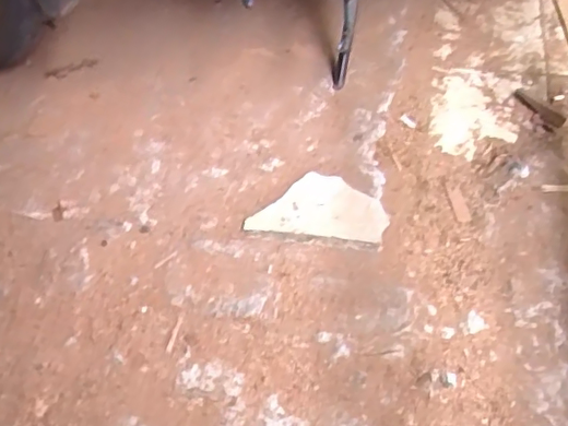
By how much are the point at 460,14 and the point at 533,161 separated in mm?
371

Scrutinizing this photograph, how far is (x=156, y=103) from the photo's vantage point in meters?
1.096

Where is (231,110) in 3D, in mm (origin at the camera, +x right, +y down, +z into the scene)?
(-86, -166, 1019)

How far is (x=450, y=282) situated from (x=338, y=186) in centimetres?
22.0

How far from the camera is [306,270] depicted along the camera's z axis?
34.40 inches

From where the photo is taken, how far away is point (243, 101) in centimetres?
103.1

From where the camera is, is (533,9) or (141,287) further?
(533,9)

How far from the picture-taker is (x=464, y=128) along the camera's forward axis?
1.036 metres

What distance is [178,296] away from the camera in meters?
0.862

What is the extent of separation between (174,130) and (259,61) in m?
0.208

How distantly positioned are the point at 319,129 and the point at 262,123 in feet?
0.306

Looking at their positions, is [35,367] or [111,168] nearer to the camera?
[35,367]

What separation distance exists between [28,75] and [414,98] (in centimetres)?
70.6

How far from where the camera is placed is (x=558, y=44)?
44.65 inches

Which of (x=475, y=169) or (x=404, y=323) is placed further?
(x=475, y=169)

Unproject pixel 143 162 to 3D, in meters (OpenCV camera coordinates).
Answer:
(-0.223, -0.081, 1.007)

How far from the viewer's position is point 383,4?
3.843 ft

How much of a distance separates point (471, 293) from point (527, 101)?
0.406 m

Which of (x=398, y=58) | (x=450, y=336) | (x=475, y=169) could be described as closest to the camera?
(x=450, y=336)

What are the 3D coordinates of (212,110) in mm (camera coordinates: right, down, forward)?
(-116, -167, 1027)

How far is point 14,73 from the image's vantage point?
1164 millimetres

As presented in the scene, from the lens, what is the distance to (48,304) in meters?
0.892

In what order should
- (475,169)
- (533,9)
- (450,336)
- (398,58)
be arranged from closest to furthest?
(450,336) → (475,169) → (398,58) → (533,9)
